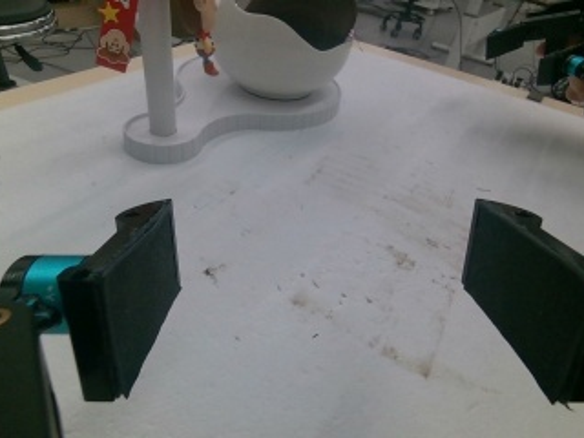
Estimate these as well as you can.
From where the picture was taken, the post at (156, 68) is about 27cm away.
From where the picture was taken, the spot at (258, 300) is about 21cm away.
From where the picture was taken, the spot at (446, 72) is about 63cm away.
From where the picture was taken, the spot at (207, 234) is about 24cm away.
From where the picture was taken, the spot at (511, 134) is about 43cm away.
